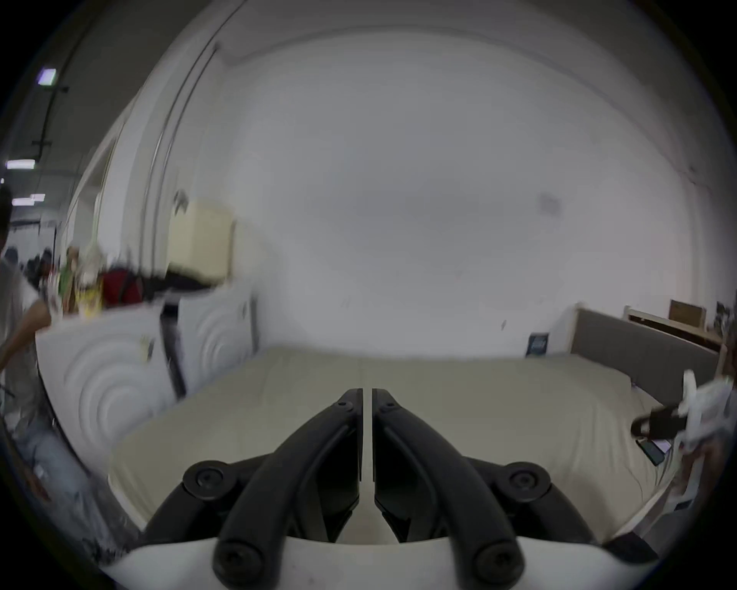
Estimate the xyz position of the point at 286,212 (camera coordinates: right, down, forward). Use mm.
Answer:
(-524, -531, 1273)

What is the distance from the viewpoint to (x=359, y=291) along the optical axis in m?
1.27

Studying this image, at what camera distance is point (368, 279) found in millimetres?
1255

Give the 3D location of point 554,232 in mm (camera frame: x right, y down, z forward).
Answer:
(1243, -420, 1071)

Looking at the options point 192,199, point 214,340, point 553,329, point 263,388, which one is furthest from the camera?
point 192,199

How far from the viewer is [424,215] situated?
46.29 inches

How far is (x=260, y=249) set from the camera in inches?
52.11

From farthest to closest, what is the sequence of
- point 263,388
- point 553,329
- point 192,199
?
1. point 192,199
2. point 553,329
3. point 263,388

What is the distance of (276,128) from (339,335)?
156.5 centimetres

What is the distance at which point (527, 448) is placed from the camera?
430 mm

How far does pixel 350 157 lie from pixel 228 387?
139.2 cm

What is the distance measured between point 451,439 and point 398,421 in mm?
645

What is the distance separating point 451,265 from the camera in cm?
118.8

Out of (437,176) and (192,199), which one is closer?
(437,176)

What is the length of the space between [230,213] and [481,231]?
5.260 feet

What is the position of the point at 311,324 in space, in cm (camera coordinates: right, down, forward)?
(-36.0, 17.6, 132.8)

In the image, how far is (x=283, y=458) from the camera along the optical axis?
0.05m

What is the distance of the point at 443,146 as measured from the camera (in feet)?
3.63

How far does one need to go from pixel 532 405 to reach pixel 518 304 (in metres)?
0.70

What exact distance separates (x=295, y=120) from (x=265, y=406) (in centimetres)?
175.2

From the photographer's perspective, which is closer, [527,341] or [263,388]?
[263,388]

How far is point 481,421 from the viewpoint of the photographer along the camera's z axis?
60.3cm

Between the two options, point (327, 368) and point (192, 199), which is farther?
point (192, 199)
